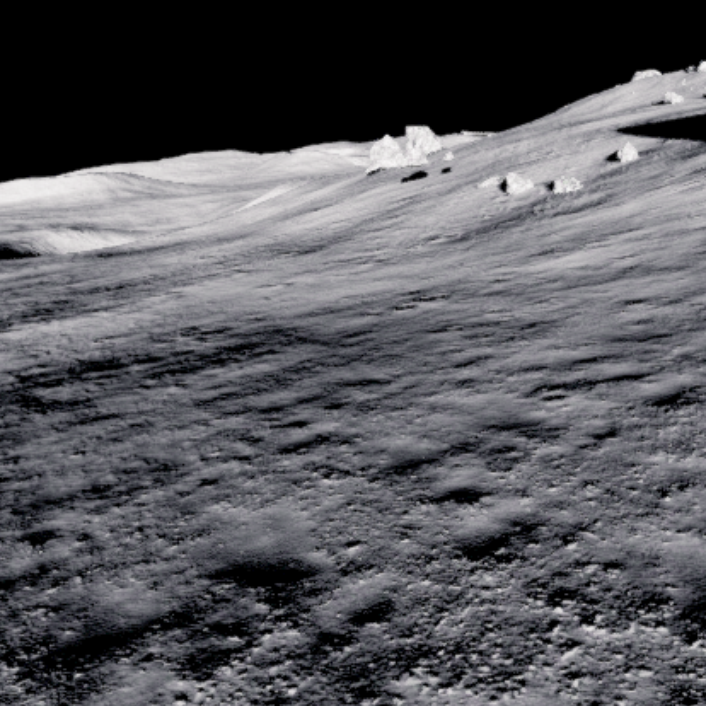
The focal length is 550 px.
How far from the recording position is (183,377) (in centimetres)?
1504

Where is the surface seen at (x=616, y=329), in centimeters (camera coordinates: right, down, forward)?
(557, -50, 1112)

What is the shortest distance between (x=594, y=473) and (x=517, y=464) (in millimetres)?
974

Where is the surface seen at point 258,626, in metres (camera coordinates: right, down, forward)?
(-0.88, 2.58, 5.44)

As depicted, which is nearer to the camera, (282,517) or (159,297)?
(282,517)

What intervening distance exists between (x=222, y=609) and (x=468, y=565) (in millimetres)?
2517

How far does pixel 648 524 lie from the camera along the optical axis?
218 inches

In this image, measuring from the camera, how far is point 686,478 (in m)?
6.07

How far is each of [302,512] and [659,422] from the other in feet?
16.4

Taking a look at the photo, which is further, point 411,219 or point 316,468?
point 411,219

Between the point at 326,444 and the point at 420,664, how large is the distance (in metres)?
4.66

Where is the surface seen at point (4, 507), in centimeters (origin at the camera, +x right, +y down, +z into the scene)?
(-547, 240, 923)

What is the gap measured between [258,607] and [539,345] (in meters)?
7.90

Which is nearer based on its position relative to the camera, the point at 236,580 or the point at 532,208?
the point at 236,580

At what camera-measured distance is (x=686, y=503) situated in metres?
5.68

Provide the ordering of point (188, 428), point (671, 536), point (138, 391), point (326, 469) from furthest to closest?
point (138, 391) → point (188, 428) → point (326, 469) → point (671, 536)

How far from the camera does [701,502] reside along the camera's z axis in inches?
222

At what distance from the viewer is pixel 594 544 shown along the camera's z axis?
17.8 feet

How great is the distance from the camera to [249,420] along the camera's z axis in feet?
35.6

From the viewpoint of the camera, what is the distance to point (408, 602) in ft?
17.3

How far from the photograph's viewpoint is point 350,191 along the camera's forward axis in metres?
64.1

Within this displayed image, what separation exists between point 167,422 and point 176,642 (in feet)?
22.1

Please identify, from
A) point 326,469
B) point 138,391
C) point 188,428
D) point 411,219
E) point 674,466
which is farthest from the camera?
point 411,219
